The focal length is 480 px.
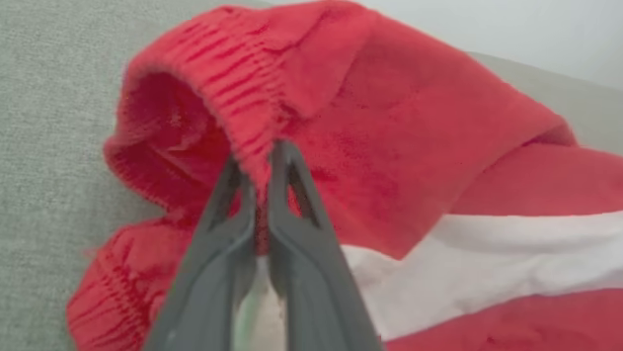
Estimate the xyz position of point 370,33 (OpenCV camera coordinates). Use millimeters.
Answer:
(16, -37, 125)

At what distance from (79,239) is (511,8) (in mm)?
602

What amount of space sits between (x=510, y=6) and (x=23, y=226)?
612mm

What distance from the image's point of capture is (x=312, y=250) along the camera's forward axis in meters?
0.079

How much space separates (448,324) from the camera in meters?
0.168

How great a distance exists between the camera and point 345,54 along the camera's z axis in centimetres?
12.2

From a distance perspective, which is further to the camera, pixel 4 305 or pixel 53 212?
pixel 53 212

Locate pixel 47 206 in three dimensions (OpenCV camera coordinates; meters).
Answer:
(-0.093, 0.011, 0.160)

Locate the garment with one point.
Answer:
[413, 161]

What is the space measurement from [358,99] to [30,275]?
0.114 metres

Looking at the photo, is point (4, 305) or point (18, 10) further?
point (18, 10)

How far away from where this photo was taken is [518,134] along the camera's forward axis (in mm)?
157

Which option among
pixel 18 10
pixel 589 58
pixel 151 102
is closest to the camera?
pixel 151 102

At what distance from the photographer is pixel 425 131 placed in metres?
0.147

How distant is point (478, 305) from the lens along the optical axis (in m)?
0.173

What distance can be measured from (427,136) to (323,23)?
50 millimetres

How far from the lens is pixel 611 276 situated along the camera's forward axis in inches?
7.20

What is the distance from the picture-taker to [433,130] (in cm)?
14.7
